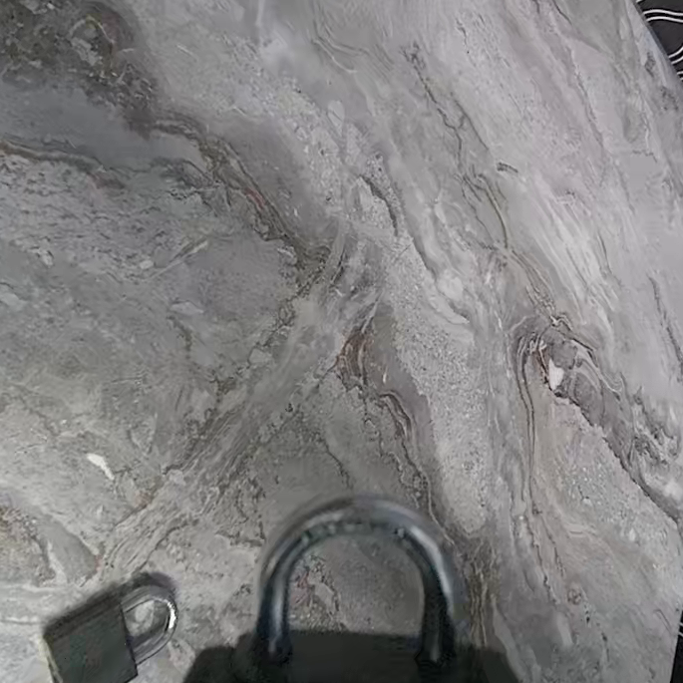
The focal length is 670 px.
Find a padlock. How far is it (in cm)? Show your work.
Location: (97, 657)
Opposite edges: (53, 675), (176, 612)
Size in pixels = √((176 − 53)² + (675 − 612)²) = 138 px
True size ≈ 5.3 cm
Distance from the camera = focal length × true size / size in pixels = 670 × 5.3 / 138 = 25.7 cm
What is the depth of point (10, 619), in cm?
24.9
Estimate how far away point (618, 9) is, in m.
0.55
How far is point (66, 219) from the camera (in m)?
0.26
